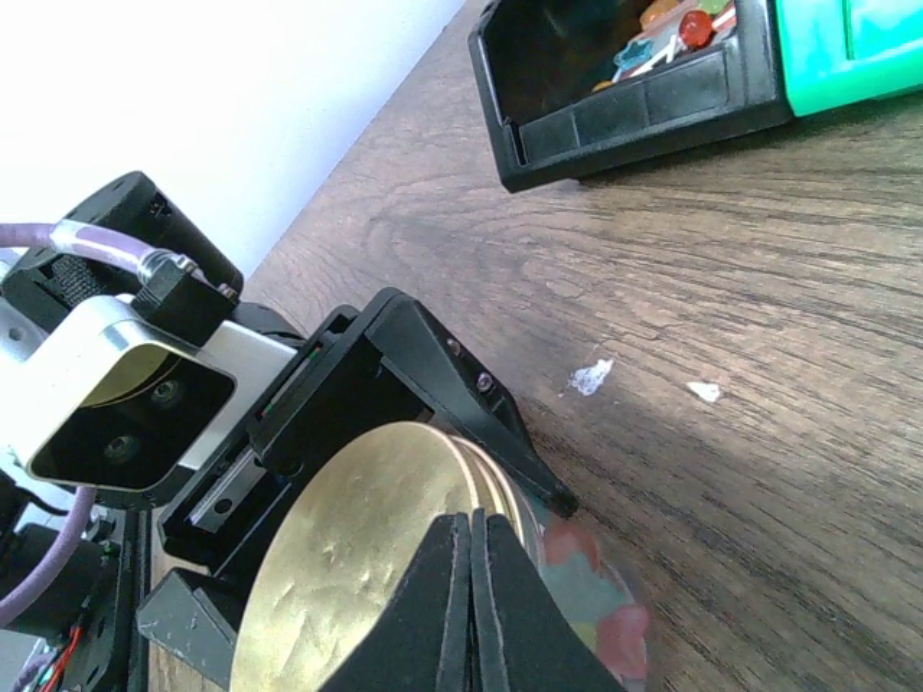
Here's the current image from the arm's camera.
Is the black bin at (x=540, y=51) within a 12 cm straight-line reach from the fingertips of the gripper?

No.

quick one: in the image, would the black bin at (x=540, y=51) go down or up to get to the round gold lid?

Down.

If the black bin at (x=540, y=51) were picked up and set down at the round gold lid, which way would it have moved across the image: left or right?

Left.

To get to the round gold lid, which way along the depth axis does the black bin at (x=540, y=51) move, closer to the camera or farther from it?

Closer.

